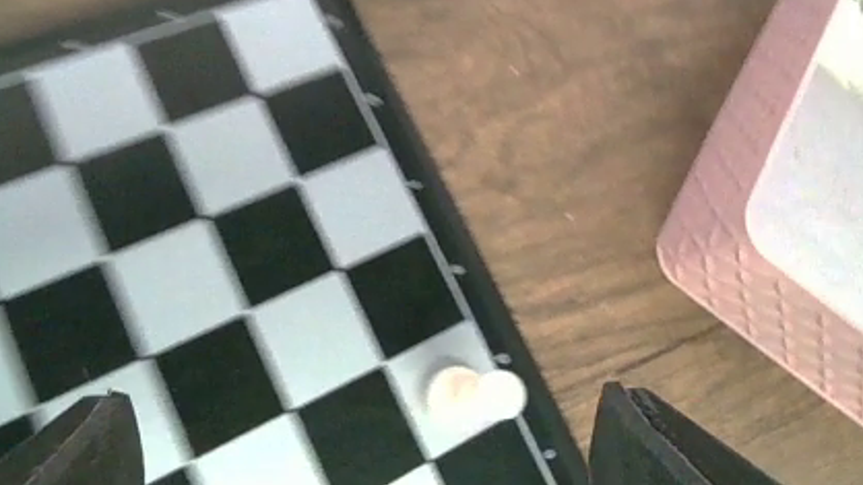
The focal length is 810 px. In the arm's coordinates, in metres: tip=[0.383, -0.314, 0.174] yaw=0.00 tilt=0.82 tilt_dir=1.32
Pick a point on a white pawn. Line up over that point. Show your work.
White pawn: pixel (463, 395)
Spot straight below the gripper: (238, 445)
Offset right in the image ≈ 0.068 m
Offset up in the image ≈ 0.013 m
Image right, in the arm's axes = (cos(yaw), sin(yaw)) = (cos(0.00), sin(0.00)) = (1.000, 0.000)
Image up, in the arm's axes = (-sin(yaw), cos(yaw)) = (0.000, 1.000)
Move = offset right · image right + offset up · image up = 0.068 · (1.000, 0.000) + 0.013 · (0.000, 1.000) = (0.068, 0.013) m
Target = tip + move = (0.383, -0.314) + (0.068, 0.013) = (0.451, -0.301) m
Distance to move = √(0.068² + 0.013²) = 0.069 m
Lined up before the move (within 0.02 m)? 0.069 ≥ 0.02, so no
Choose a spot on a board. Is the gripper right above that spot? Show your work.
Board: pixel (178, 201)
Spot straight below the gripper: (238, 445)
Offset right in the image ≈ -0.021 m
Offset up in the image ≈ 0.071 m
Image right, in the arm's axes = (cos(yaw), sin(yaw)) = (cos(0.00), sin(0.00)) = (1.000, 0.000)
Image up, in the arm's axes = (-sin(yaw), cos(yaw)) = (0.000, 1.000)
Move = offset right · image right + offset up · image up = -0.021 · (1.000, 0.000) + 0.071 · (0.000, 1.000) = (-0.021, 0.071) m
Target = tip + move = (0.383, -0.314) + (-0.021, 0.071) = (0.362, -0.243) m
Distance to move = √((-0.021)² + 0.071²) = 0.074 m
Lined up (within 0.02 m)? 0.074 ≥ 0.02, so no
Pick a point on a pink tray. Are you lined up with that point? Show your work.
Pink tray: pixel (839, 225)
Spot straight below the gripper: (238, 445)
Offset right in the image ≈ 0.240 m
Offset up in the image ≈ 0.080 m
Image right, in the arm's axes = (cos(yaw), sin(yaw)) = (cos(0.00), sin(0.00)) = (1.000, 0.000)
Image up, in the arm's axes = (-sin(yaw), cos(yaw)) = (0.000, 1.000)
Move = offset right · image right + offset up · image up = 0.240 · (1.000, 0.000) + 0.080 · (0.000, 1.000) = (0.240, 0.080) m
Target = tip + move = (0.383, -0.314) + (0.240, 0.080) = (0.623, -0.234) m
Distance to move = √(0.240² + 0.080²) = 0.253 m
Lined up (within 0.02 m)? 0.253 ≥ 0.02, so no
